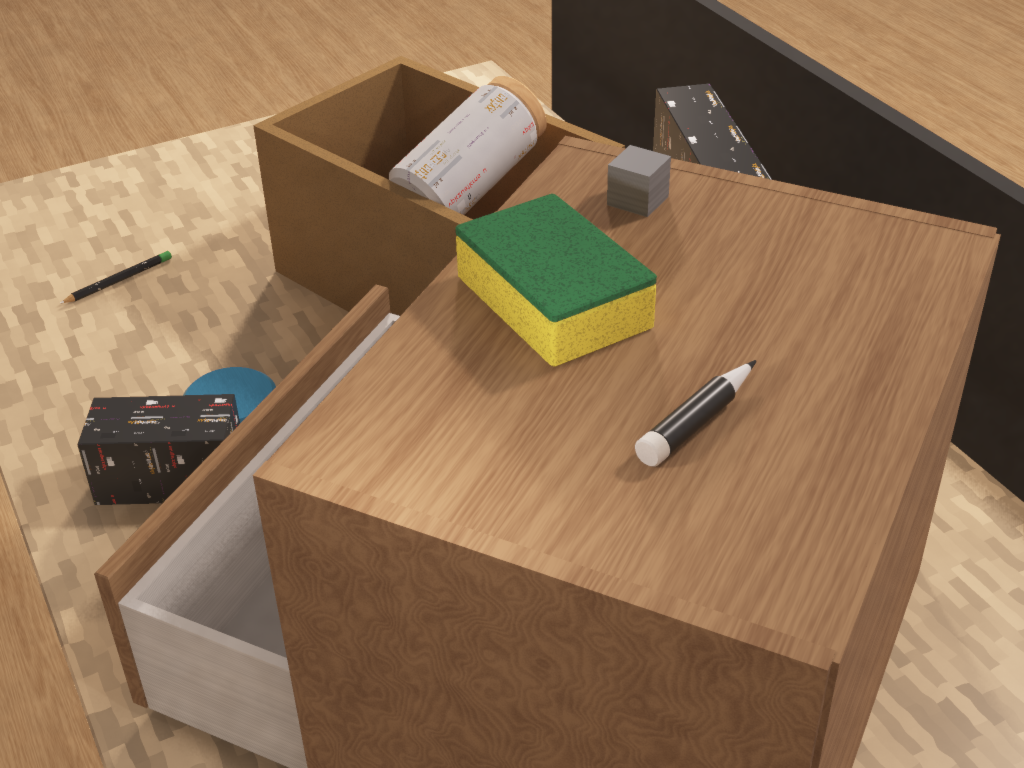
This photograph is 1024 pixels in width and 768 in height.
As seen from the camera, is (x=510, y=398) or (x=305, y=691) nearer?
(x=510, y=398)

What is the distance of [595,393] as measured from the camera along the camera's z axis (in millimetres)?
762

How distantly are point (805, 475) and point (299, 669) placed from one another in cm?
32.0

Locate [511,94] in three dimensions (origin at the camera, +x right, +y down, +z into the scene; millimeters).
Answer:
(0, -265, 1248)

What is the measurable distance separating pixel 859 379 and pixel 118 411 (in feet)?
2.12

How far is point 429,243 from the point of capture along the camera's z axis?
1216mm

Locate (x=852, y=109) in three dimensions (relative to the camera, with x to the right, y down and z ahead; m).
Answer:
(0.332, -0.268, 1.328)

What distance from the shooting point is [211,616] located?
3.284 feet

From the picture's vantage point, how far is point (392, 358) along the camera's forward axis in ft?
2.60

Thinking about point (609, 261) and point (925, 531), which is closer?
point (609, 261)

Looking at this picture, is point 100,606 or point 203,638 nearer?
point 203,638

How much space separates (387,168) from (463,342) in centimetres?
71.0

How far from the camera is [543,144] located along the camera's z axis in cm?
133.1

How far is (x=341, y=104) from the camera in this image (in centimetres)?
138.0

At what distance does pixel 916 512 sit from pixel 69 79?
339.6 centimetres

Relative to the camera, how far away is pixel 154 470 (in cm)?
112.9

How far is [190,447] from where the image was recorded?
1.11m
